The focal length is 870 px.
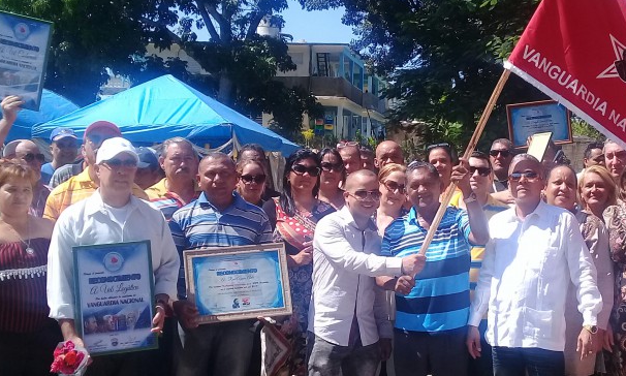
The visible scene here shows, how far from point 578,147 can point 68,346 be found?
34.2 ft

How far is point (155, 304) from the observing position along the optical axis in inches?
192

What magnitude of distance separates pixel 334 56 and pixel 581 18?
3922 cm

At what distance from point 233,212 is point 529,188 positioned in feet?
5.94

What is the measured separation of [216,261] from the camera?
5117mm

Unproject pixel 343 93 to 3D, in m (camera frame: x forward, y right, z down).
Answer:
(41.32, 1.46, -4.47)

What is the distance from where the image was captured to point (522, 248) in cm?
490

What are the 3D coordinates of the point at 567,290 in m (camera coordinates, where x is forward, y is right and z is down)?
(4.90, 1.47, 0.59)

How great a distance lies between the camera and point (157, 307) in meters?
4.88

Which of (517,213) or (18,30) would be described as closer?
(517,213)

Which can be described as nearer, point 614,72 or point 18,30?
point 614,72

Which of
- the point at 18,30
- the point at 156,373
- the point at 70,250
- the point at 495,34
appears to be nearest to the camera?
the point at 70,250

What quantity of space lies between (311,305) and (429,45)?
48.8ft

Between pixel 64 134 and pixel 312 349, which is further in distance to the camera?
pixel 64 134

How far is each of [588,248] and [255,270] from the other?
1965mm

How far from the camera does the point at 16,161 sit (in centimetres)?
490

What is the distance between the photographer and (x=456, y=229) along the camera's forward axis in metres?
5.18

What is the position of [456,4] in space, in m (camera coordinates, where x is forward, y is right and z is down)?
(17.97, 2.97, -3.81)

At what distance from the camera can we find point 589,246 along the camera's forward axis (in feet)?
16.4

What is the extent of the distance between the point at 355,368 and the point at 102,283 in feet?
5.24

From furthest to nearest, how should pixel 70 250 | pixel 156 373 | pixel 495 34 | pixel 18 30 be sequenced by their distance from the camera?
pixel 495 34 > pixel 18 30 > pixel 156 373 > pixel 70 250

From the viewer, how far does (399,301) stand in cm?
521

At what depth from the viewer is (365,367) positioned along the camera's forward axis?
17.2 feet
